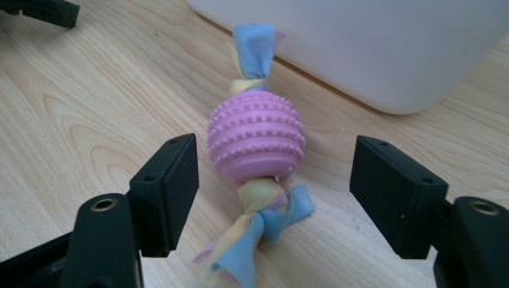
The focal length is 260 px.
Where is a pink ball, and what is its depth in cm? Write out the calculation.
Position in the image: (255, 138)
Endpoints: (208, 141), (303, 131)
Apparent size = √((303 - 208)² + (141 - 131)²) = 96 px
Actual size ≈ 5.2 cm
Distance = focal length · actual size / apparent size = 260 · 5.2 / 96 = 14.1 cm
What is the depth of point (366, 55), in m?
0.159
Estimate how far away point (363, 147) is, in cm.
9.5
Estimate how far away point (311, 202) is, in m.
0.160
